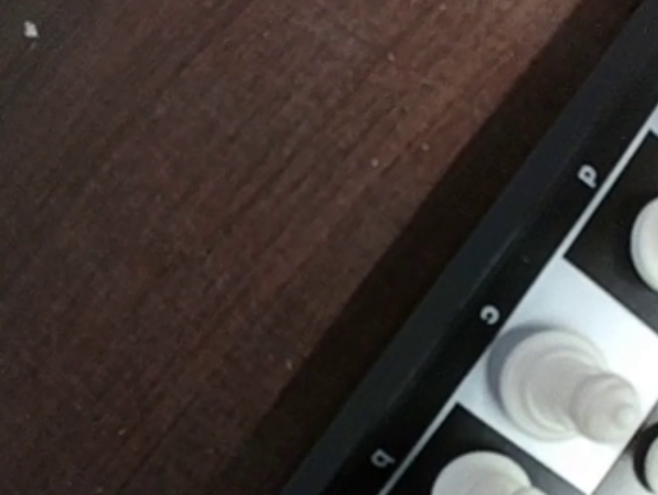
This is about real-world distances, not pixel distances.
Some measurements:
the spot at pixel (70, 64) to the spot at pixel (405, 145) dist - 78 millimeters
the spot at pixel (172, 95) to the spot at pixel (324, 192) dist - 40 millimeters
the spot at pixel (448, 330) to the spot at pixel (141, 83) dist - 83 millimeters
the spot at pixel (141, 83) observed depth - 132 millimeters
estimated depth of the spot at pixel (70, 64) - 134 millimeters
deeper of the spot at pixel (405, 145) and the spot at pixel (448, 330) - the spot at pixel (405, 145)
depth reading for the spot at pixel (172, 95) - 132 millimeters
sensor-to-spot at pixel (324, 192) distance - 128 millimeters
